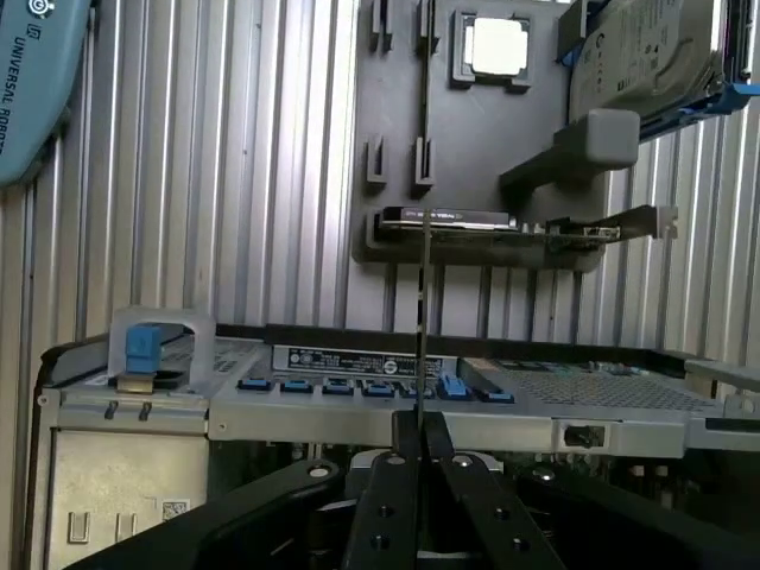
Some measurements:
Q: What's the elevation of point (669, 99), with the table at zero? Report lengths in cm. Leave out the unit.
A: 13
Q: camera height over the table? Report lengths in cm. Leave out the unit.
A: 38
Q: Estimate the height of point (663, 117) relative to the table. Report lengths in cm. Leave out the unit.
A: 12
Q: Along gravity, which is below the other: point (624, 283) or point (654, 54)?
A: point (624, 283)
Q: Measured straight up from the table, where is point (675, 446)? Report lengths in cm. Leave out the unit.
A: 17
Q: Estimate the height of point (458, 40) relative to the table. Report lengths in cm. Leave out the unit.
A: 2
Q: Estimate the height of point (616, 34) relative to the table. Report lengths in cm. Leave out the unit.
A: 8
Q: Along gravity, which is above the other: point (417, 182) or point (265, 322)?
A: point (417, 182)
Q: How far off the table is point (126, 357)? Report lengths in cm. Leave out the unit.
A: 15
